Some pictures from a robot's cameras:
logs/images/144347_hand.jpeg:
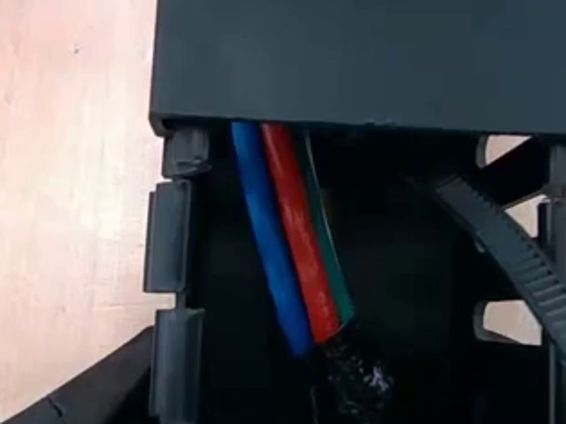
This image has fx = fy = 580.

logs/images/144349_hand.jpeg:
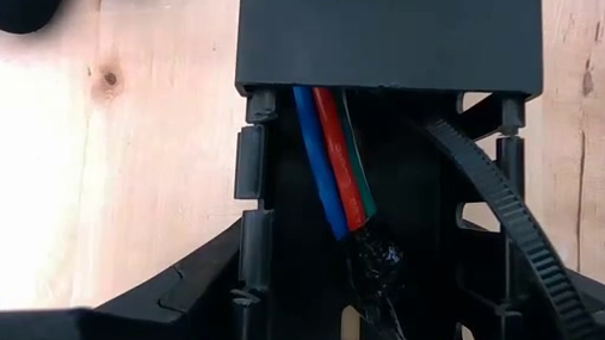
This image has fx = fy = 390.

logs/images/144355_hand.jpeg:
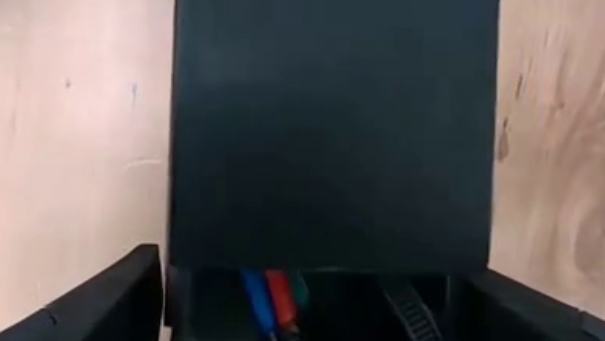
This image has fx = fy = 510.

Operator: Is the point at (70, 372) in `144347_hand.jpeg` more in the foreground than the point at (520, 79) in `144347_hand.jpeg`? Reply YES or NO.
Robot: NO
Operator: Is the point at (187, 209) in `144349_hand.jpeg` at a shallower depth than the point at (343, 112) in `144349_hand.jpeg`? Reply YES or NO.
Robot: NO
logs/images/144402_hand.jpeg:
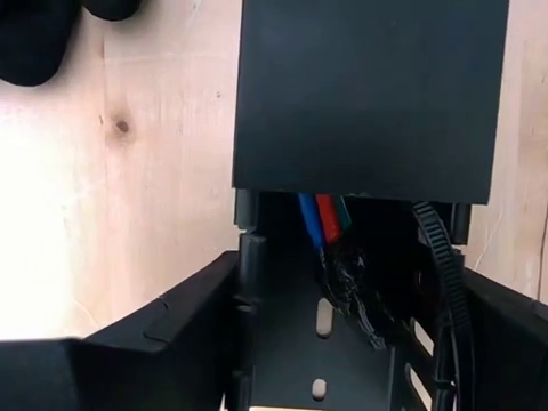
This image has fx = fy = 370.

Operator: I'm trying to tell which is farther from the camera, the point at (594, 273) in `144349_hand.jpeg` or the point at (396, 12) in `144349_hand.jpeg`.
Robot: The point at (594, 273) in `144349_hand.jpeg` is deeper.
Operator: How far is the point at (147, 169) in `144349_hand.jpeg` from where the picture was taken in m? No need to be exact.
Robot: 0.12 meters, roughly.
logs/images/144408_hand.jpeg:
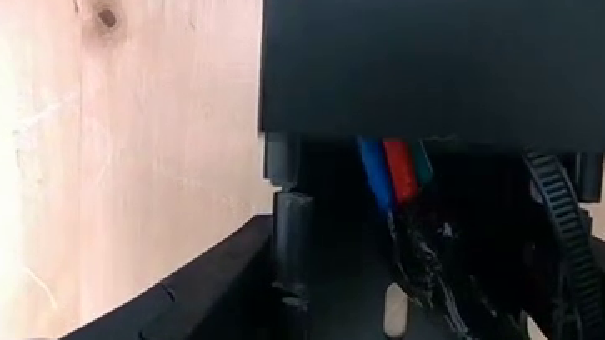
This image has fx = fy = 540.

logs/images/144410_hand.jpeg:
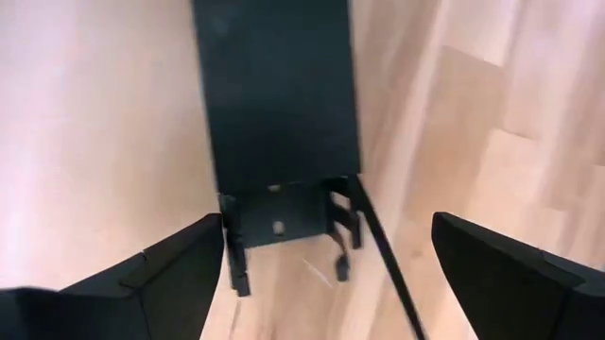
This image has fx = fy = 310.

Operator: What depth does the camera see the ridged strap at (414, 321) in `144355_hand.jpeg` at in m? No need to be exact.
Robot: Maybe 0.09 meters.
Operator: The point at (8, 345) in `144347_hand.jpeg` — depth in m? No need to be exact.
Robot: Close to 0.11 meters.
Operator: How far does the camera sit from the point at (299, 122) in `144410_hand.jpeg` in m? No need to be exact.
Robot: Around 0.10 meters.
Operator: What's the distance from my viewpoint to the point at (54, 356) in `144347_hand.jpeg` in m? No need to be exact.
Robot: About 0.11 meters.
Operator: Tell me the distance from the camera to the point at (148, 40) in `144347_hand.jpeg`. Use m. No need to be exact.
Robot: 0.12 meters.
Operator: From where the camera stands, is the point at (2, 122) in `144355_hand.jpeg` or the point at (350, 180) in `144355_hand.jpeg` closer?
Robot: The point at (350, 180) in `144355_hand.jpeg`.
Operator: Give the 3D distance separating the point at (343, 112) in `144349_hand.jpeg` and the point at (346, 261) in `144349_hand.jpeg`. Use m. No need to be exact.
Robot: Roughly 0.03 meters.
